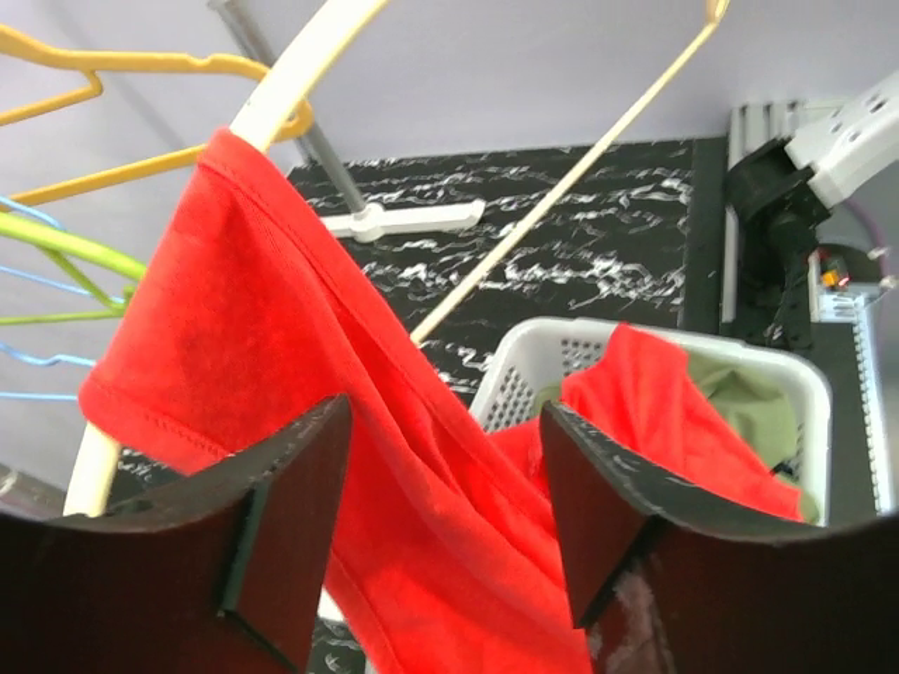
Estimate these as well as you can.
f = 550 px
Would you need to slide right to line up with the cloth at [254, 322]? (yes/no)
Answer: no
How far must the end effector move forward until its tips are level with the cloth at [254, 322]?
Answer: It's 0.5 inches.
